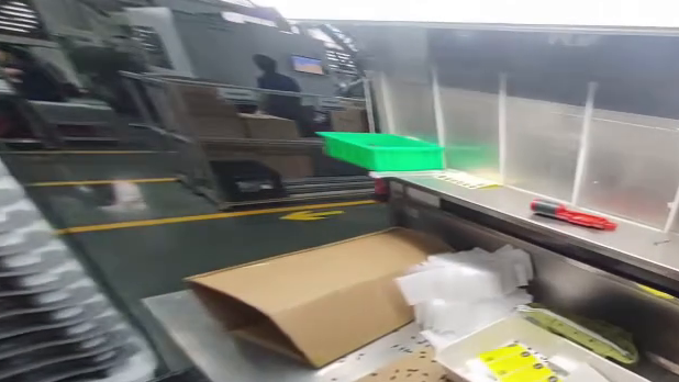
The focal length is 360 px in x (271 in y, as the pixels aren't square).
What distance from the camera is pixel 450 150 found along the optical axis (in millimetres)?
1000

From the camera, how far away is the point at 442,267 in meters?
0.900

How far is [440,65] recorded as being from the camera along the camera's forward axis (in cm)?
94.0

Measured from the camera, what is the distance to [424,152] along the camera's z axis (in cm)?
99.3

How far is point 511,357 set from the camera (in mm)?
681

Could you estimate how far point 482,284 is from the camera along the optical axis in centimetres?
83.1

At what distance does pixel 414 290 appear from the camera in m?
0.882

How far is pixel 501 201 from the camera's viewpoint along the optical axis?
0.871m

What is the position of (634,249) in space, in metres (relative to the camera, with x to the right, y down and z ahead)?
(0.443, 0.113, 0.539)

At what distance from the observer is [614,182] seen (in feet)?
1.840
